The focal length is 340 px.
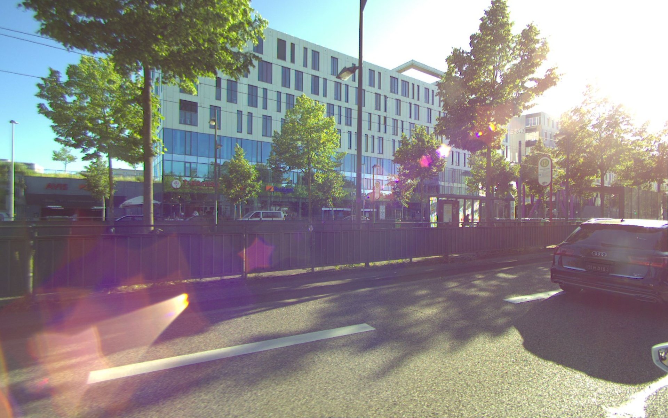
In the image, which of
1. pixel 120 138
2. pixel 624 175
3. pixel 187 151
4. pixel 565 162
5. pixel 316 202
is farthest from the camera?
pixel 187 151

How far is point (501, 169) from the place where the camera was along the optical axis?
30.4 m

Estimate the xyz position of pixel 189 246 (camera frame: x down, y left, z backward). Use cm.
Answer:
(55, 242, -562)

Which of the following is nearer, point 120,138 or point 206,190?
point 120,138

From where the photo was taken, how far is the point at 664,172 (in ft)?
71.9

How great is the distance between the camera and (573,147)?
1677 centimetres

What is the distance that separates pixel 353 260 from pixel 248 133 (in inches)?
1569

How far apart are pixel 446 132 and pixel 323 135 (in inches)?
364

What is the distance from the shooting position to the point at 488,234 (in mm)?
10648

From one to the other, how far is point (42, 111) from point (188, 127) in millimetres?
27553

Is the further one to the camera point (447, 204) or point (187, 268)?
point (447, 204)

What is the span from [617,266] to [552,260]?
105 cm

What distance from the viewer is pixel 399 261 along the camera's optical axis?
827 cm

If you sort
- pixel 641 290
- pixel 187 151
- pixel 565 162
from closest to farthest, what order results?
1. pixel 641 290
2. pixel 565 162
3. pixel 187 151

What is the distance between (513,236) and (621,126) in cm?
941

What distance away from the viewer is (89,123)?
13.0 meters

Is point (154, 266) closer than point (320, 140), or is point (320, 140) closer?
point (154, 266)

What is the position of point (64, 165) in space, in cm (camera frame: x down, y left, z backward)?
(-735, 4493, -5659)

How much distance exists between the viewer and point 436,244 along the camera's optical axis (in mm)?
9241

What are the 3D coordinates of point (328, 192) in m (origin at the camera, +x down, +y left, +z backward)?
(-1.89, 0.78, -34.85)

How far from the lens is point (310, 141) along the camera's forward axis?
18913 mm

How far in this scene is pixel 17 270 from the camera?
14.3 ft

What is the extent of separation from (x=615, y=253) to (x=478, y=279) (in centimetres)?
294
